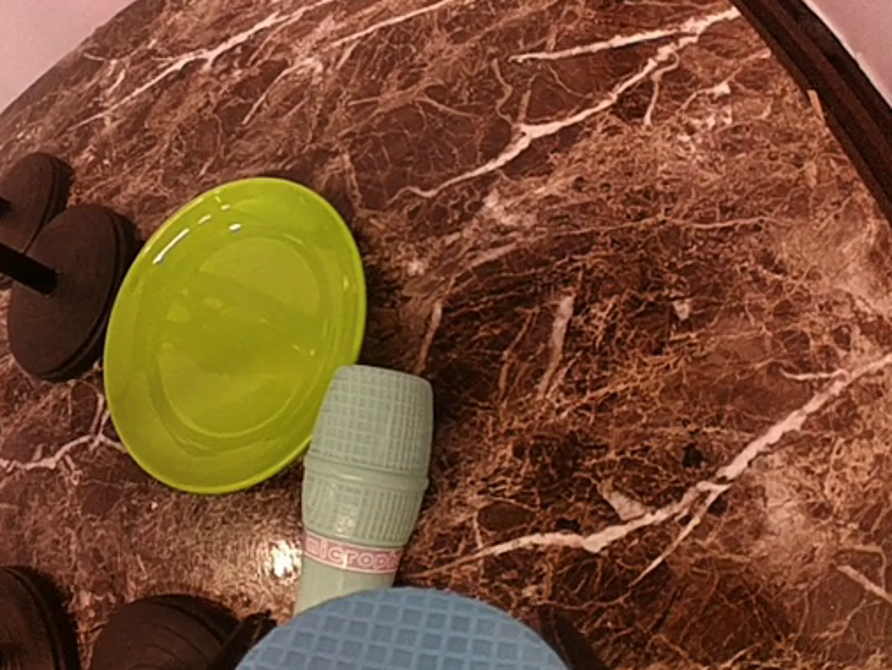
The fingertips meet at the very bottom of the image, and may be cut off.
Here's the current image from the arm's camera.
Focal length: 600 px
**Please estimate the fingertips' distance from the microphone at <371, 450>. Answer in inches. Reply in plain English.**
About 4.1 inches.

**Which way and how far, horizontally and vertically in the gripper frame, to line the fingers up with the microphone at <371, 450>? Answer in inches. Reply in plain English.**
Move the gripper 0.4 inches left and 1.2 inches down.

